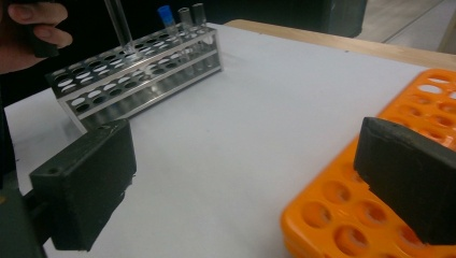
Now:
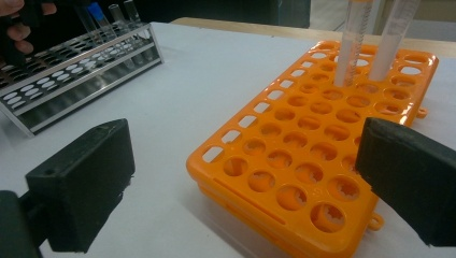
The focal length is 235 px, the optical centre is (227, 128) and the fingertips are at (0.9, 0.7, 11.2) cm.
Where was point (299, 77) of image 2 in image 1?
[412, 118]
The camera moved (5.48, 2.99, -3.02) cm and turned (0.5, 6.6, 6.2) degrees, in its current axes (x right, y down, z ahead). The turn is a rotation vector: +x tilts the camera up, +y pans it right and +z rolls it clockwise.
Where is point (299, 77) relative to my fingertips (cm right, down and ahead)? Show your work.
Match in image 1: (412, 118)
Lens distortion: small
Without the rotation = (412, 118) rotated by (-0.5, -6.6, -6.2) degrees = (370, 104)
Parallax in x = 370 - 299 = 71 px
Pixels from centre = 370 - 227 = 143 px
Depth = (focal length · move right - pixels from centre · move ahead) / parallax = (235 · 5.48 - 143 · (-3.02)) / 71 = (1287.8 - (-431.86)) / 71 = 1719.66 / 71 = 24.2 cm
Right of the camera = (x - centre x) · depth / focal length = (299 - 227) · 24.2 / 235 = 7.4 cm
Down from the camera = (y - centre y) · depth / focal length = (77 - 128) · 24.2 / 235 = -5.3 cm
From the fingertips = (right, down, depth) - fingertips = (7.4, -5.3, 24.2) - (0.9, 0.7, 11.2) = (6.5, -6.0, 13.0) cm
Between the fingers? no
